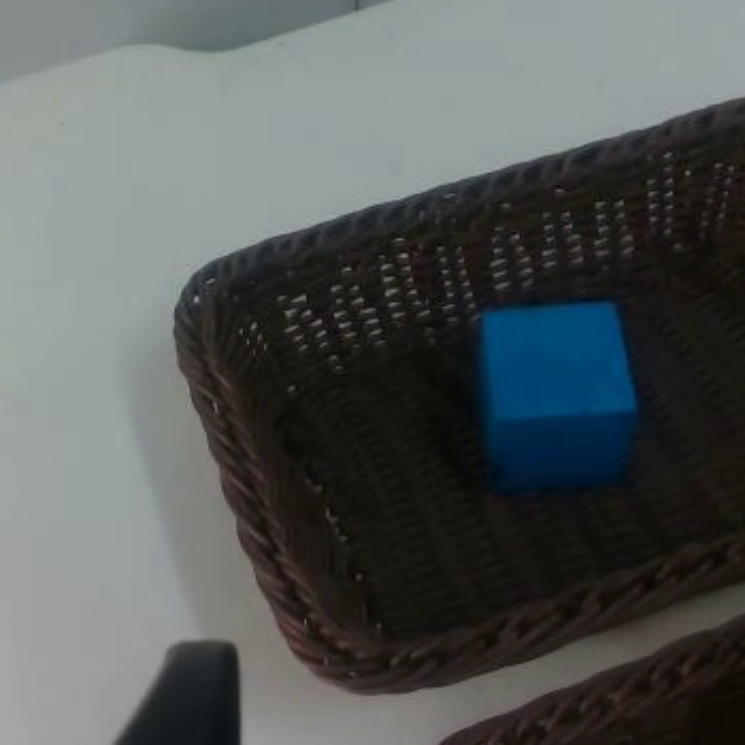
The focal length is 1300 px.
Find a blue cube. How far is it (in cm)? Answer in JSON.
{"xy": [558, 394], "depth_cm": 46.3}
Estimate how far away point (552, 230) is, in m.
0.537
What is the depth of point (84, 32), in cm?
68.4
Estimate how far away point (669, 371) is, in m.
0.530
